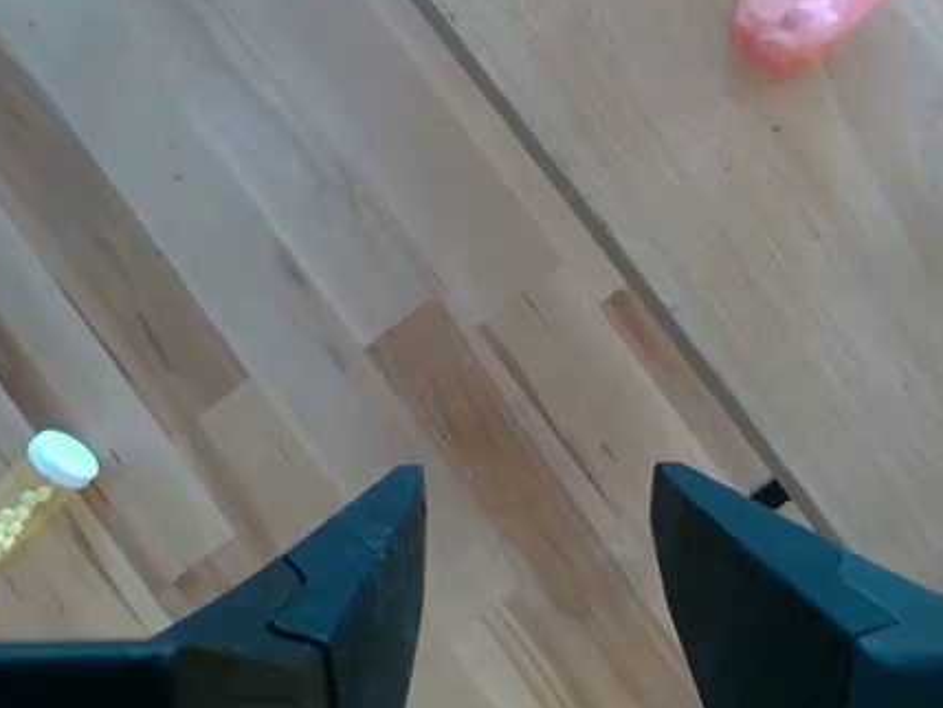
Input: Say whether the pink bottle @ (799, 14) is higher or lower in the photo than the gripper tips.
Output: higher
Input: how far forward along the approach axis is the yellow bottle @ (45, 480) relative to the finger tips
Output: 15.8 centimetres
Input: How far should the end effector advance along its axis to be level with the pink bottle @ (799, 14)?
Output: 6.8 centimetres
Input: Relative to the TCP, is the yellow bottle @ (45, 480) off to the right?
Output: no
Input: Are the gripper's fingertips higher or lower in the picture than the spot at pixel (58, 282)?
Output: lower
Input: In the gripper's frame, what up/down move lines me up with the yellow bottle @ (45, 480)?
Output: 8.8 centimetres down
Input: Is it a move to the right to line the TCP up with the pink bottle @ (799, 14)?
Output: yes
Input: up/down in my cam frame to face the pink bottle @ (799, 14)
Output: up
